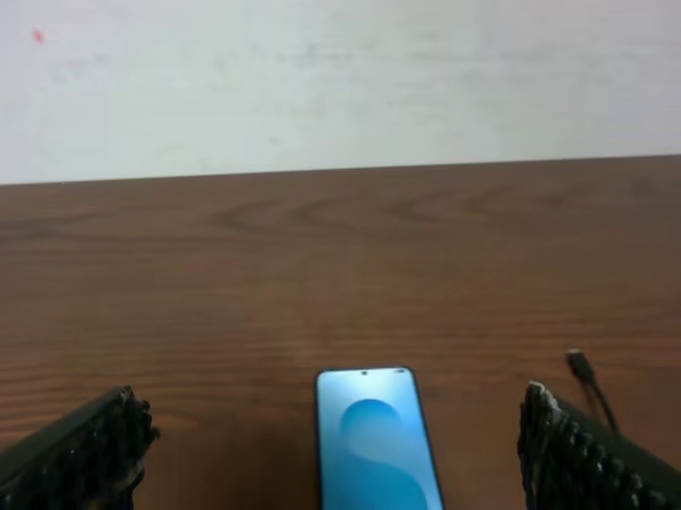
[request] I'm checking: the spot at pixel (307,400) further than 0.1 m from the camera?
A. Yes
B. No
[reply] A. Yes
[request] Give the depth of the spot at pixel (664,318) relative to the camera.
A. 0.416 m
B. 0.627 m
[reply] A. 0.416 m
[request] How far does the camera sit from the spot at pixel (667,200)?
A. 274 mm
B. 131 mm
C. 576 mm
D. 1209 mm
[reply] C. 576 mm
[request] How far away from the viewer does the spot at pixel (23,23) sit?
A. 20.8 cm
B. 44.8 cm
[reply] B. 44.8 cm
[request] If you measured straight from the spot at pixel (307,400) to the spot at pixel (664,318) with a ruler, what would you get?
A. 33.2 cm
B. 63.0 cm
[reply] A. 33.2 cm
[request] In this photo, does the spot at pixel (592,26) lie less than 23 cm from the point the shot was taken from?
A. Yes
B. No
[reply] B. No
